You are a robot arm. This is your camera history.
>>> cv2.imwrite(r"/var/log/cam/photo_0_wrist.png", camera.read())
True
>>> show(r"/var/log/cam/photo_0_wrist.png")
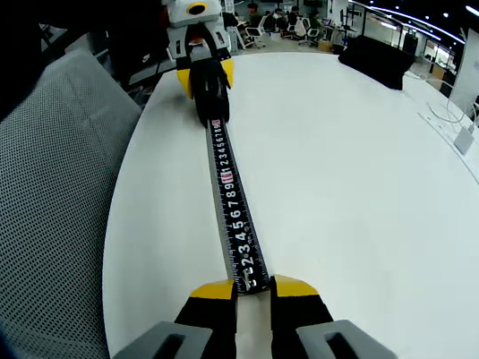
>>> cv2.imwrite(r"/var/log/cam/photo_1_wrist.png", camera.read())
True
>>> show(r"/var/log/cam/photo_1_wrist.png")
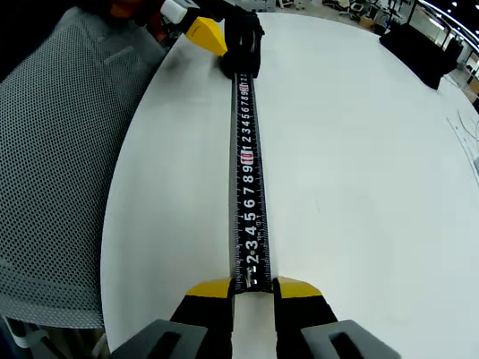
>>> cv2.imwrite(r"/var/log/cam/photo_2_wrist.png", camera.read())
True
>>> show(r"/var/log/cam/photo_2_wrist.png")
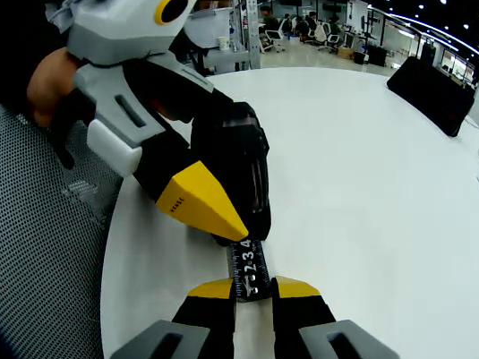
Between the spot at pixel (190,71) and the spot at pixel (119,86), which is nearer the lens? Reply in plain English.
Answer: Looks like the spot at pixel (119,86).
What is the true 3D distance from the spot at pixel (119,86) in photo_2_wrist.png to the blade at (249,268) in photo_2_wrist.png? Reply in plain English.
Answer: approx 13.8 cm
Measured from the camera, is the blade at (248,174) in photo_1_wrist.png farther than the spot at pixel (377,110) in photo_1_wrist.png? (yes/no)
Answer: No.
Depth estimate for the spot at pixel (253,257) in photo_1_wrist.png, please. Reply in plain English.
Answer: About 11.7 cm.
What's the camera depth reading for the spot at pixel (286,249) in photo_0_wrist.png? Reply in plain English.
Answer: About 13.5 cm from the camera.
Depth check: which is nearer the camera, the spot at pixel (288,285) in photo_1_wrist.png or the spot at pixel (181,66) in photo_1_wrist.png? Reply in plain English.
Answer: The spot at pixel (288,285) in photo_1_wrist.png, by the look of it.
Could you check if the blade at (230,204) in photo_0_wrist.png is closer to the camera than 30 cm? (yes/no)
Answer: Yes.
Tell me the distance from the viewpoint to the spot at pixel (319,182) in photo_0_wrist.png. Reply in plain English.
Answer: The depth is 17.2 cm.
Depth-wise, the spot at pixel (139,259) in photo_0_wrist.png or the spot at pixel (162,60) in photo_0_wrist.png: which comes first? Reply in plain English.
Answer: It's the spot at pixel (139,259) in photo_0_wrist.png.
